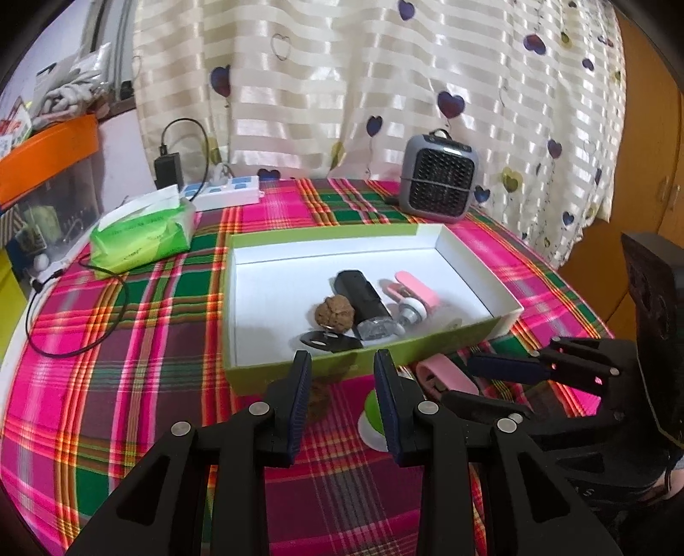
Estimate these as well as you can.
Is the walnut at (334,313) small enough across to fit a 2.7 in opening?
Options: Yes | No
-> Yes
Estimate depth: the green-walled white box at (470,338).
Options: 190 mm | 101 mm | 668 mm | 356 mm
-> 190 mm
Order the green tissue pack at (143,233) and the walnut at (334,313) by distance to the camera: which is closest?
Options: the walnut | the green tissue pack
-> the walnut
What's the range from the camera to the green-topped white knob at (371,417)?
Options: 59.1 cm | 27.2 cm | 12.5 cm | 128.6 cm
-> 12.5 cm
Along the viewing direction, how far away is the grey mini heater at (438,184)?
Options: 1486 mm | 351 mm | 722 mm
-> 351 mm
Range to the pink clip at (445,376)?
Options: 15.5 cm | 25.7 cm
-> 15.5 cm
